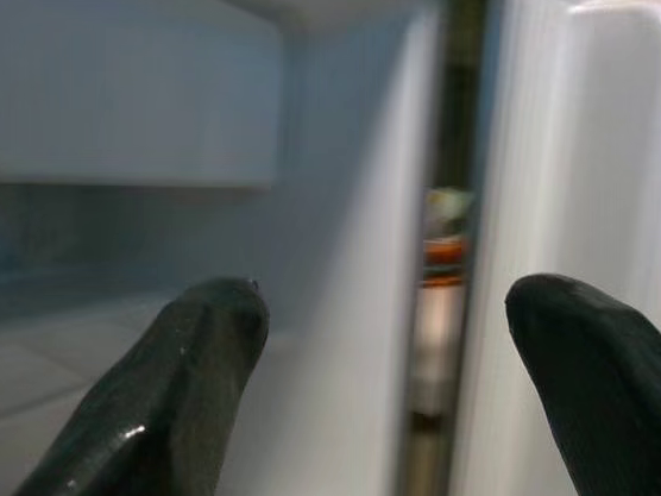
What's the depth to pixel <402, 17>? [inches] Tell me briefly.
The distance from the camera to pixel <402, 17> is 10.6 inches.
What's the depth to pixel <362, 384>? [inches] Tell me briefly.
The distance from the camera to pixel <362, 384> is 12.2 inches.
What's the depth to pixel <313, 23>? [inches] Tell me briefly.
The distance from the camera to pixel <313, 23> is 11.7 inches.
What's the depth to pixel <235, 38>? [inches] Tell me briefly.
The distance from the camera to pixel <235, 38> is 11.8 inches.
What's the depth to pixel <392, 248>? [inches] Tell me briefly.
The distance from the camera to pixel <392, 248> is 11.4 inches.
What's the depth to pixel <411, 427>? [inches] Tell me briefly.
The distance from the camera to pixel <411, 427> is 12.0 inches.
